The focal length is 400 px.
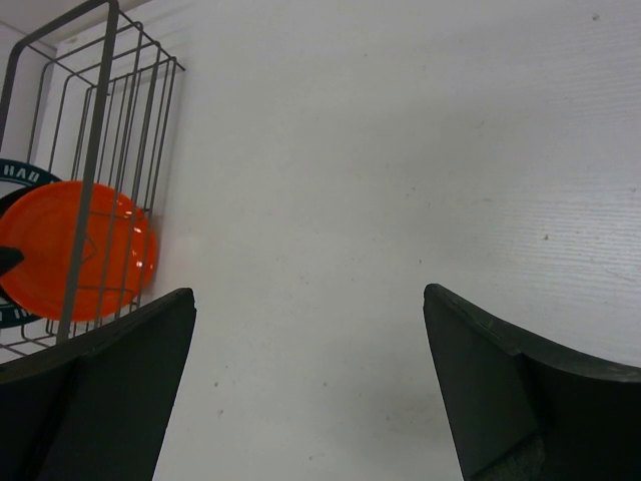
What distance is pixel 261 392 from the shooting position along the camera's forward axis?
36.5 cm

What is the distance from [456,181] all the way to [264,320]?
0.690 ft

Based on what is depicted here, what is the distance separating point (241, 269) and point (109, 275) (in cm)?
16.1

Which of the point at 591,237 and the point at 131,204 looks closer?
the point at 591,237

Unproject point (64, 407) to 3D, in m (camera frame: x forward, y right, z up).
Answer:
(0.074, -0.049, -0.031)

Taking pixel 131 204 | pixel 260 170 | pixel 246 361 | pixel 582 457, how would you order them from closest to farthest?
pixel 582 457 → pixel 246 361 → pixel 260 170 → pixel 131 204

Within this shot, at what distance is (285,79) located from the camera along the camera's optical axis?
0.405 metres

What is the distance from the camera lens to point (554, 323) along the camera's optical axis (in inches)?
9.90

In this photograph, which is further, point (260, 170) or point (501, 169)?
point (260, 170)

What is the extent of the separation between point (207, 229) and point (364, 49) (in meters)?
0.242

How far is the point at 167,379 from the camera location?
0.400ft

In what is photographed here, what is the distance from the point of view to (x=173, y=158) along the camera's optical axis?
0.484m

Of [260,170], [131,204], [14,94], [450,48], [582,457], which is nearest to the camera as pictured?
[582,457]

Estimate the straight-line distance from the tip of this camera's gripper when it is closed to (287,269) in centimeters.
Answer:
22.2

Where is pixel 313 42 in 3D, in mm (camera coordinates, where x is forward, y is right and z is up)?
(393, -8, 200)

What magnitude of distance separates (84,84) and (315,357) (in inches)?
23.66

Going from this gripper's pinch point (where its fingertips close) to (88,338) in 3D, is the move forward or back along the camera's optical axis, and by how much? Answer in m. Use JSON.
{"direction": "back", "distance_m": 0.054}

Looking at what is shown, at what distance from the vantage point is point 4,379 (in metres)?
0.068

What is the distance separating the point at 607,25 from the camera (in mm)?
259

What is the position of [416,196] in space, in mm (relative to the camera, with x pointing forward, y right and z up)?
(313, 74, 37)

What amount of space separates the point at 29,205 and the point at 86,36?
416 mm

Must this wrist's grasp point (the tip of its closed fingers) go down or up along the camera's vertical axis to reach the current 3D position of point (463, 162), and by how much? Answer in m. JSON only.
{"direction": "up", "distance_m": 0.080}

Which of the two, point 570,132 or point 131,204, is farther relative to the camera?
point 131,204

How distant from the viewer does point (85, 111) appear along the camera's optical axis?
61.1 cm

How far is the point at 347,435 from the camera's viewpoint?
315 mm

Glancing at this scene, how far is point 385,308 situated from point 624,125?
20.0 cm

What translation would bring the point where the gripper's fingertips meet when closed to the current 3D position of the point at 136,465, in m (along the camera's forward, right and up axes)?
(-0.047, -0.043, -0.039)
